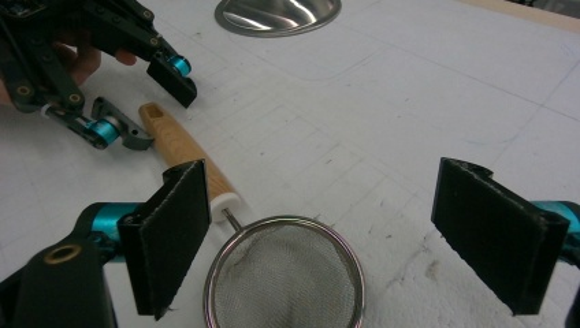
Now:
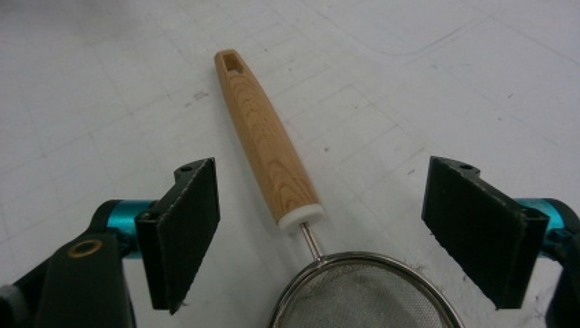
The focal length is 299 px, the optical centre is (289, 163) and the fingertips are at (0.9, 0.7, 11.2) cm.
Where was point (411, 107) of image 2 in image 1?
[329, 115]
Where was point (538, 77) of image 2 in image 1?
[428, 84]
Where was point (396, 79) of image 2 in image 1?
[318, 97]
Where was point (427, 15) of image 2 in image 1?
[343, 49]
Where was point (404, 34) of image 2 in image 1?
[325, 65]
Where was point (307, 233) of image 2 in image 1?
[230, 217]
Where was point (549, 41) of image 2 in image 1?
[437, 58]
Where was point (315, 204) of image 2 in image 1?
[229, 192]
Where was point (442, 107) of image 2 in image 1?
[354, 113]
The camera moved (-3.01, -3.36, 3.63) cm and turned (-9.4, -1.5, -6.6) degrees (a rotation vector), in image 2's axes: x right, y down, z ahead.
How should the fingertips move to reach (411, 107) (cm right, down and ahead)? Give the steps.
In image 1: (329, 115)
Lens distortion: small
Without the rotation = (329, 115) rotated by (9.4, 1.5, 6.6) degrees = (347, 68)
Parallax in x = 347 - 411 = -64 px
Pixels from centre = 347 - 289 = 58 px
Depth = (focal length * move right - pixels from centre * move ahead) / parallax = (299 * (-3.01) - 58 * 3.63) / (-64) = (-899.99 - 210.54) / (-64) = -1110.53 / (-64) = 17.4 cm
Right of the camera = (x - centre x) * depth / focal length = (411 - 289) * 17.4 / 299 = 7.1 cm
Down from the camera = (y - centre y) * depth / focal length = (107 - 163) * 17.4 / 299 = -3.3 cm
From the fingertips = (right, down, depth) - fingertips = (7.1, -3.3, 17.4) - (0.9, 0.7, 11.2) = (6.2, -4.0, 6.2) cm
If I closed now, would that point be between the fingertips? no
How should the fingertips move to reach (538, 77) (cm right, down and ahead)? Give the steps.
In image 1: (428, 84)
Lens distortion: small
Without the rotation = (428, 84) rotated by (9.4, 1.5, 6.6) degrees = (457, 46)
Parallax in x = 457 - 538 = -81 px
Pixels from centre = 457 - 289 = 168 px
Depth = (focal length * move right - pixels from centre * move ahead) / parallax = (299 * (-3.01) - 168 * 3.63) / (-81) = (-899.99 - 609.84) / (-81) = -1509.83 / (-81) = 18.6 cm
Right of the camera ~ 15.7 cm
Down from the camera ~ -5.5 cm
From the fingertips = (right, down, depth) - fingertips = (15.7, -5.5, 18.6) - (0.9, 0.7, 11.2) = (14.8, -6.2, 7.4) cm
If I closed now, would that point be between the fingertips? no
